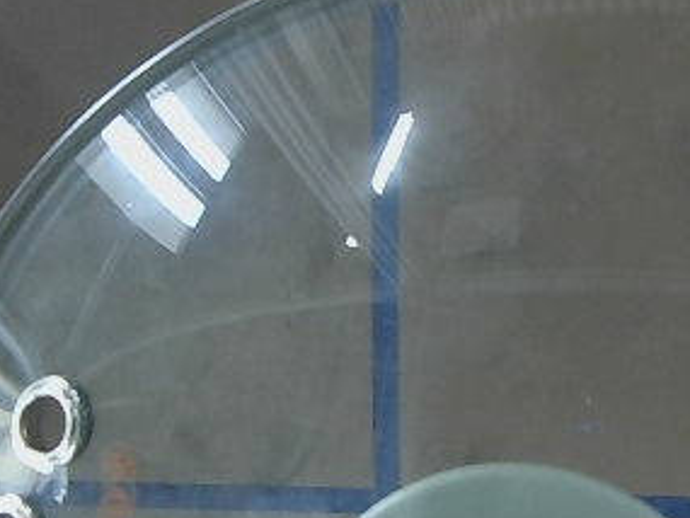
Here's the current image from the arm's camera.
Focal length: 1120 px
(1) Distance from camera: which is greater, the surface at column 536, row 349 or the surface at column 202, row 151?
(A) the surface at column 536, row 349
(B) the surface at column 202, row 151
Solution: A
(2) How far back is the surface at column 148, row 10 relative to the surface at column 85, row 451, as seen by the camera?
(A) 0.097 m
(B) 0.179 m
Solution: B
(3) Which has more distance from the camera: the surface at column 93, row 386 or the surface at column 369, row 407?
(A) the surface at column 369, row 407
(B) the surface at column 93, row 386
Solution: A
(4) So how far away from us is the surface at column 550, row 369 in this picture?
(A) 0.166 m
(B) 1.657 m
(C) 0.770 m
(D) 0.358 m
Solution: D
(5) Could you work out the distance between the surface at column 85, row 451 and the surface at column 202, row 151?
(A) 0.124 m
(B) 0.068 m
Solution: B
